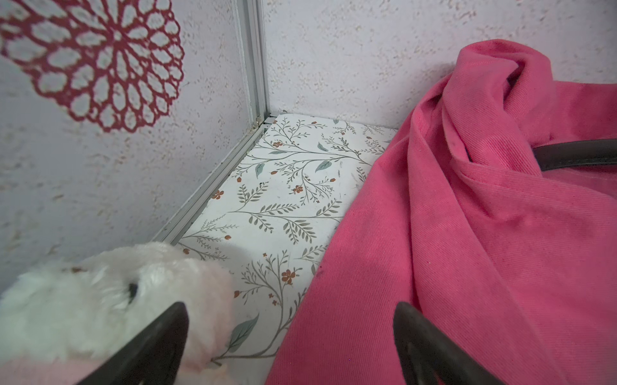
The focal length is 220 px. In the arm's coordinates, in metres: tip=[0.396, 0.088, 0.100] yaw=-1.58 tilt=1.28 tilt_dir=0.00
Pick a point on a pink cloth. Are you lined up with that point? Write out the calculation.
Pink cloth: pixel (519, 284)
Spot straight below the gripper: (297, 361)
Gap right in the image ≈ 0.179 m
Gap up in the image ≈ 0.043 m
Image right, in the arm's axes = (cos(yaw), sin(yaw)) = (cos(-1.58), sin(-1.58)) = (-0.009, -1.000)
Image up, in the arm's axes = (-sin(yaw), cos(yaw)) = (1.000, -0.009)
Move = gap right × image right + gap up × image up = 0.179 × (-0.009, -1.000) + 0.043 × (1.000, -0.009) = (0.041, -0.179) m
New position = tip + move = (0.396, 0.088) + (0.041, -0.179) = (0.437, -0.091) m
Length of the move = √(0.041² + (-0.179)²) = 0.184 m
Lined up (within 0.02 m)? 0.184 ≥ 0.02, so no
